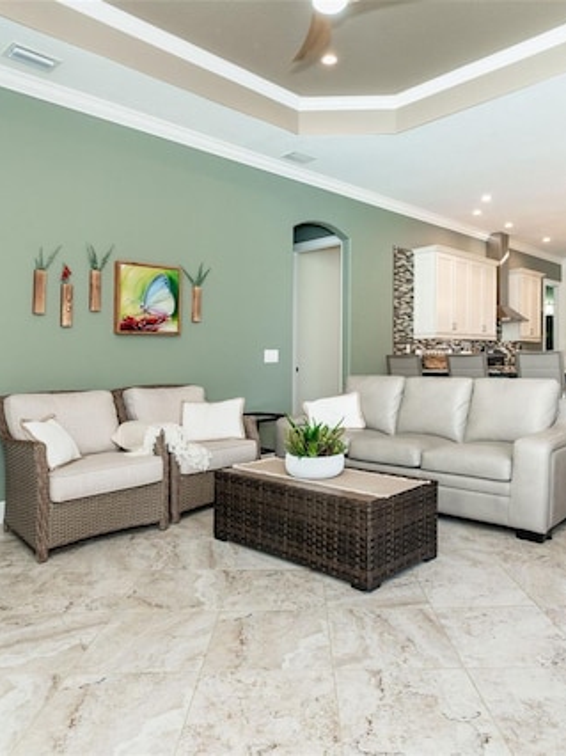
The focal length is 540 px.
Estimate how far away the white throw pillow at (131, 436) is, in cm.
351.8
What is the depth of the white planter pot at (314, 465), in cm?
285.0
